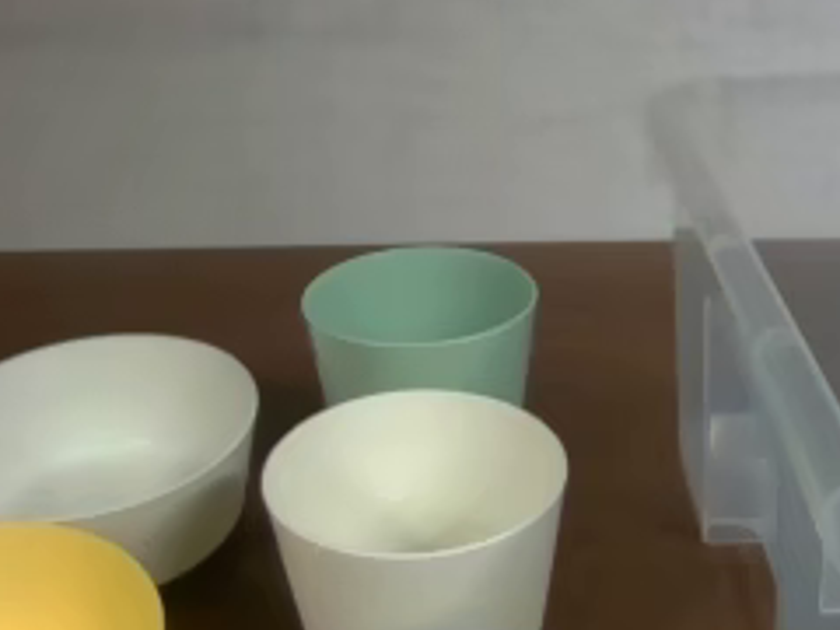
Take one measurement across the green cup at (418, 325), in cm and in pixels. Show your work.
Real size ≈ 7.6 cm
Endpoints: (309, 325), (530, 325)
Apparent size = 530 − 309 = 221 px
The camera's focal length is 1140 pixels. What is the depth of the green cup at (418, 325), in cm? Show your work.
Depth = focal length × real size ÷ apparent size = 1140 × 7.6 ÷ 221 = 39.2 cm
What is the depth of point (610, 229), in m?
0.625
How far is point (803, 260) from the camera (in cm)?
41.6
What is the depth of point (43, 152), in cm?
62.8
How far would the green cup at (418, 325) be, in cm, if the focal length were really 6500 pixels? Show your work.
Depth = focal length × real size ÷ apparent size = 6500 × 7.6 ÷ 221 = 223.5 cm
